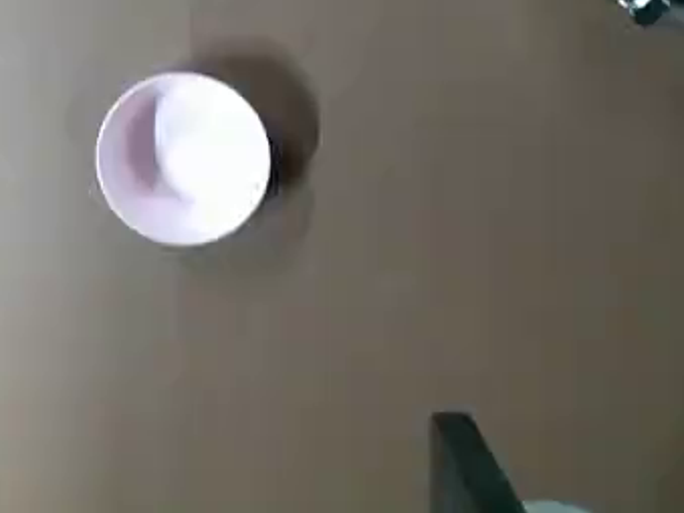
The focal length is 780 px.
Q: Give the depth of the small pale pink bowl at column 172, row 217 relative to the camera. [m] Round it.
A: It's about 0.57 metres away.
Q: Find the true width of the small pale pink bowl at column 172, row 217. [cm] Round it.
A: I'd estimate 12 centimetres.
